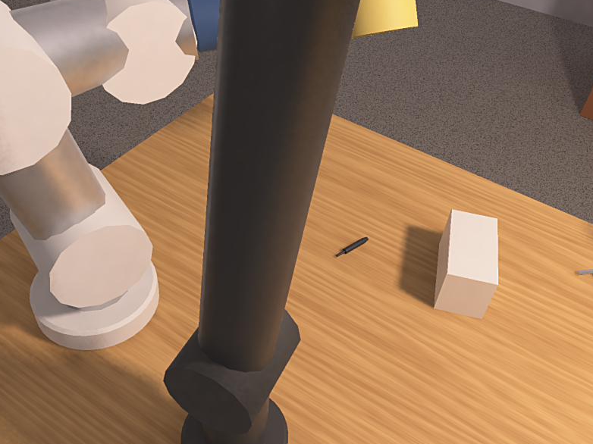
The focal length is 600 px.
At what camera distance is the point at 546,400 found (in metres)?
0.662

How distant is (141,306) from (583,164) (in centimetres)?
178.1

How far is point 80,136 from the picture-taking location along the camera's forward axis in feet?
6.374

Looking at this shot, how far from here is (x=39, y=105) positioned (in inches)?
17.87

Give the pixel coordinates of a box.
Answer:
[467, 264]

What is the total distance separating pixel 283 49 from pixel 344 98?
200.3cm

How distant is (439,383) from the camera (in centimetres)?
66.8

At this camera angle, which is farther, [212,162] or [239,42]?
[212,162]

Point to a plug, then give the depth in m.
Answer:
(353,246), 0.797 m

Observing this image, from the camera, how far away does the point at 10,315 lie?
0.693m

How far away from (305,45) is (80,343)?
0.516 m

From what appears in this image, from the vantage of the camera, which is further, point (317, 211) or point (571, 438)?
point (317, 211)

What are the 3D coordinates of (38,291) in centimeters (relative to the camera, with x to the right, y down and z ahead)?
(-28.9, 7.8, 67.7)

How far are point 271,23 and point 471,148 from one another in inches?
75.09

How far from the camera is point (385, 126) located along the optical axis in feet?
6.879

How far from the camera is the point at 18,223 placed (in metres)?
0.616

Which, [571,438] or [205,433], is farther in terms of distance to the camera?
[571,438]

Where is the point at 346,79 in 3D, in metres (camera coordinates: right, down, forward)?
(0.192, -0.544, 2.297)

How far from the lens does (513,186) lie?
6.278ft
